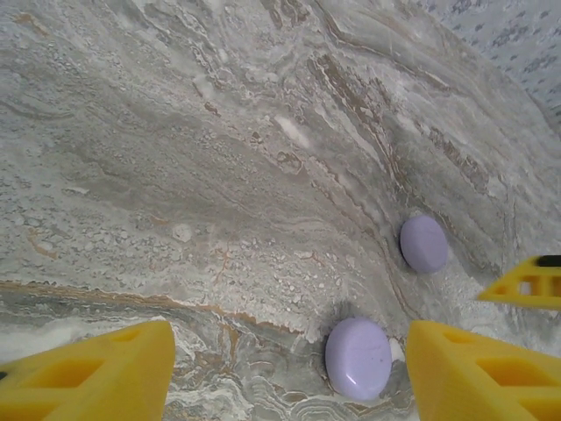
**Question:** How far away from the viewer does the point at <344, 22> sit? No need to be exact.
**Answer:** 329 mm

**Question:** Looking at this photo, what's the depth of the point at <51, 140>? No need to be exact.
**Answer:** 159 mm

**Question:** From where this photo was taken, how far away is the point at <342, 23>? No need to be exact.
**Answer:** 326 mm

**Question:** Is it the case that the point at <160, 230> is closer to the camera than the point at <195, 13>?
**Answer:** yes

